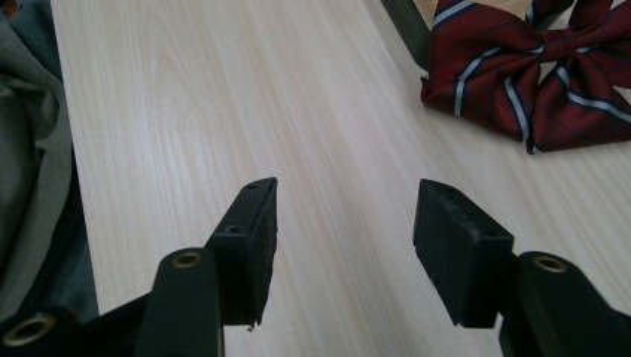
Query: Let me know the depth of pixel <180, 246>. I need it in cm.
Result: 18.4 cm
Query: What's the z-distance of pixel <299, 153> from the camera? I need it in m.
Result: 0.200 m
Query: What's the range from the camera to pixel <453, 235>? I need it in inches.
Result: 3.2 in
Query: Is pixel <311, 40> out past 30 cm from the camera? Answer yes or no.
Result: No
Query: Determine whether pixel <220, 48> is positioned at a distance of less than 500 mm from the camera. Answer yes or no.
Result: Yes
